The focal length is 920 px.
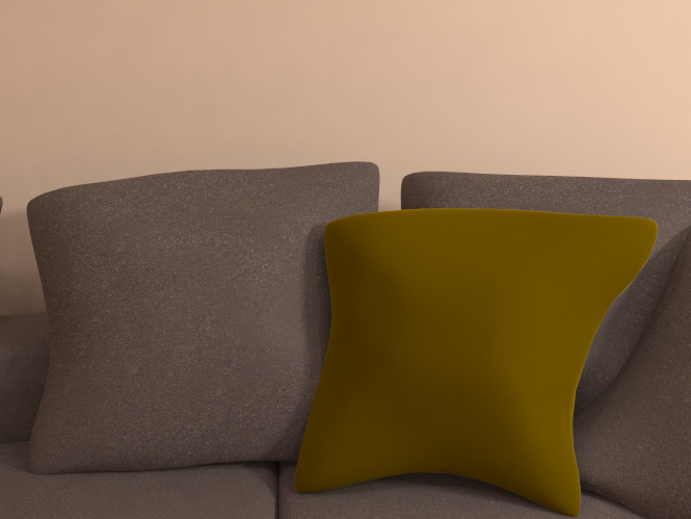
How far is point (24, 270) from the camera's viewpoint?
2.49 m

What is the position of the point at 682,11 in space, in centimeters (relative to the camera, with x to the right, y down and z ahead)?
(88, -64, 241)

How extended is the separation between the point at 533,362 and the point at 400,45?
1.09 metres

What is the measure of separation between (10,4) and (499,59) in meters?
1.23

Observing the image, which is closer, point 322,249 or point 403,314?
point 403,314

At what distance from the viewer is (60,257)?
193 cm

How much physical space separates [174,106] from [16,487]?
1031mm

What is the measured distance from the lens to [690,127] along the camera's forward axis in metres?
2.50

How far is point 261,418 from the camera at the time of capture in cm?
183

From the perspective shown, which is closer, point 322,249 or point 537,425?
point 537,425

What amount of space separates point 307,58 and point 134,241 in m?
0.77

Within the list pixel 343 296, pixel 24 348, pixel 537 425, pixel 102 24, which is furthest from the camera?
pixel 102 24

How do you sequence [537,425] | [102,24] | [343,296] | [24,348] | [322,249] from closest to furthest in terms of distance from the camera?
[537,425] → [343,296] → [322,249] → [24,348] → [102,24]

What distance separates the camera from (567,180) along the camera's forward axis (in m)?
1.99

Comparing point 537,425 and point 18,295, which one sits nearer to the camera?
point 537,425

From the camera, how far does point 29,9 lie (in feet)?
7.56

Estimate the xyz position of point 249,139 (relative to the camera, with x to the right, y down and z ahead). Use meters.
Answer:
(-0.25, -0.31, 2.43)

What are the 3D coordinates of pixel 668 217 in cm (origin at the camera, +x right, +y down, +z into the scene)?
(65, -8, 184)

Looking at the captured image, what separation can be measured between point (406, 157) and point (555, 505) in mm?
1153

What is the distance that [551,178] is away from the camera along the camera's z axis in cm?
202

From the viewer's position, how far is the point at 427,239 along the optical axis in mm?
1747

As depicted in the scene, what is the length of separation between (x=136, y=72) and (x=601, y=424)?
1443 mm

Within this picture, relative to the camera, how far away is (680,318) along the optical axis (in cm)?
166
